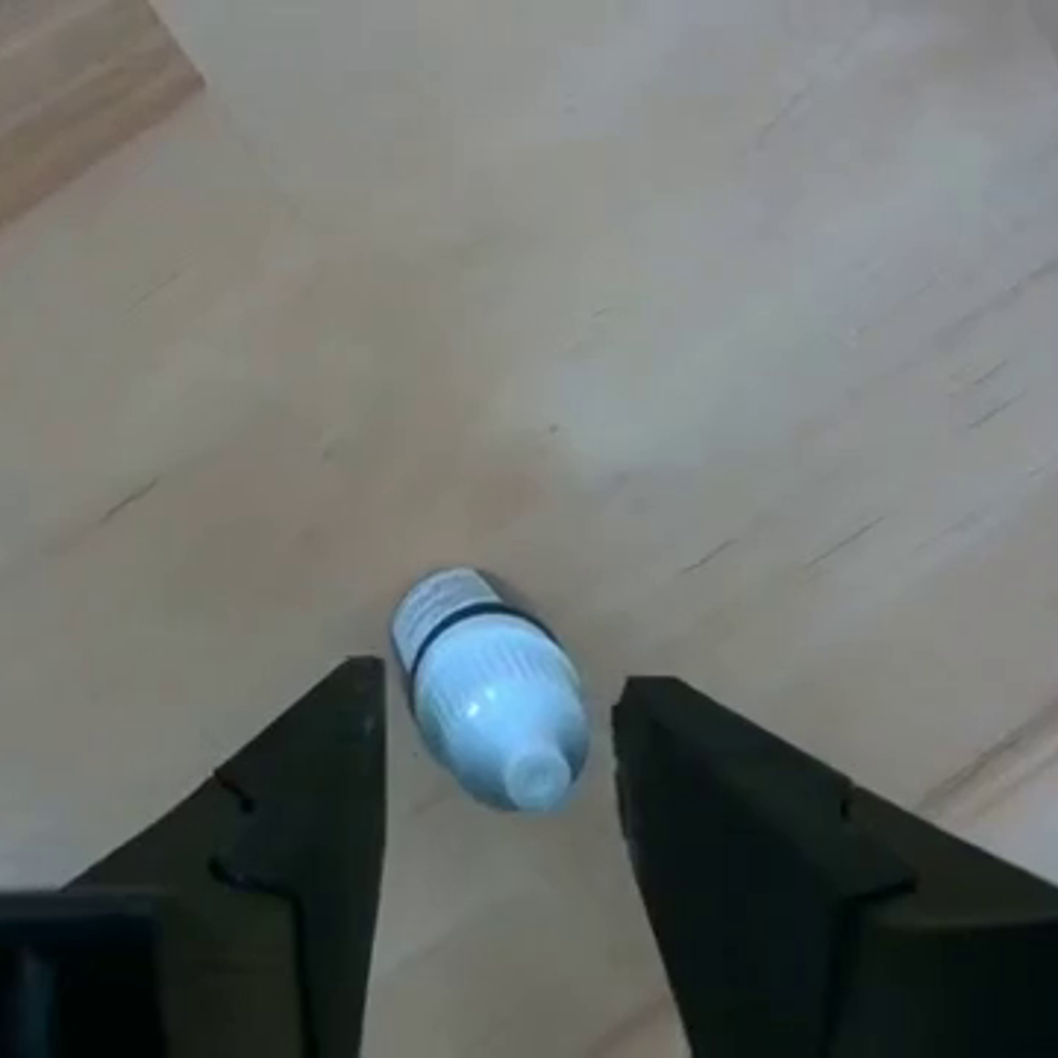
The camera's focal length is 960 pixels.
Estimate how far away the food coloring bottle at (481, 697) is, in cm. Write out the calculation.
Actual span ≈ 1.9 cm
Edge pixels: (428, 747), (552, 634)
Apparent span = √((552 − 428)² + (747 − 634)²) = 168 px
Distance = focal length × actual span / apparent span = 960 × 1.9 / 168 = 10.9 cm
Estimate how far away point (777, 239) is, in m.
0.126
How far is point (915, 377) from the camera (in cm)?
13.2
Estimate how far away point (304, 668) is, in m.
0.129
